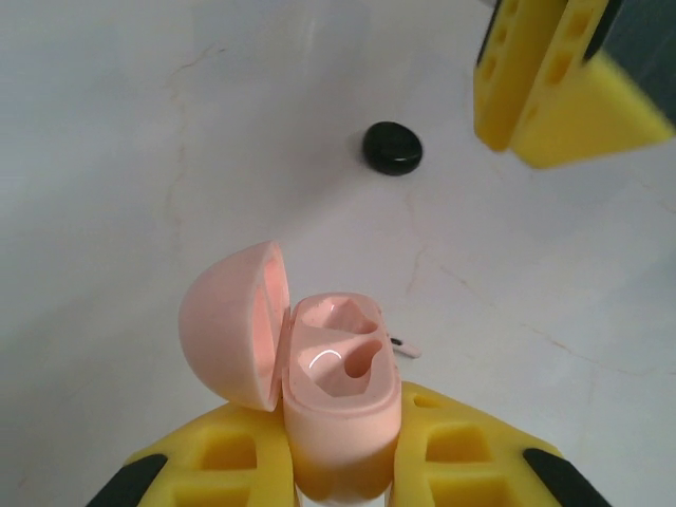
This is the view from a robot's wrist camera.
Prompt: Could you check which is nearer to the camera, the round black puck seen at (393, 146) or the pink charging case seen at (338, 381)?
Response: That's the pink charging case.

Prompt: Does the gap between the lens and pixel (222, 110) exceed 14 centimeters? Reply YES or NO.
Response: YES

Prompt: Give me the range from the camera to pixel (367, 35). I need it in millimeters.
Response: Somewhere near 444 millimeters.

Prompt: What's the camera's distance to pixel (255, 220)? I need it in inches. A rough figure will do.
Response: Its depth is about 11 inches.

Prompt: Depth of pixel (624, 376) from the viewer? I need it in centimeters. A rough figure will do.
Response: Looks like 27 centimeters.

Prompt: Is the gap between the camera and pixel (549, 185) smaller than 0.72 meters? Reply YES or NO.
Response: YES

